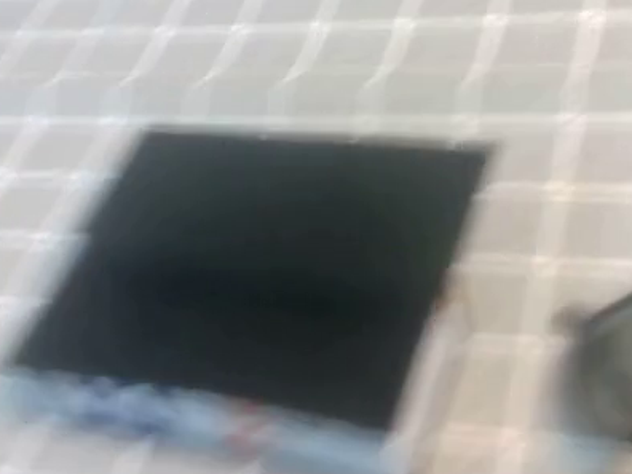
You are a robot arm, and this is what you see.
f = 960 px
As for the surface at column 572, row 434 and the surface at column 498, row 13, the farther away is the surface at column 498, row 13.
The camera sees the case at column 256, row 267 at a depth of 377 millimetres.
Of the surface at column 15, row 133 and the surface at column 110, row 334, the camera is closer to the surface at column 110, row 334.
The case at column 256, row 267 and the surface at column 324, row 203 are 38 millimetres apart.
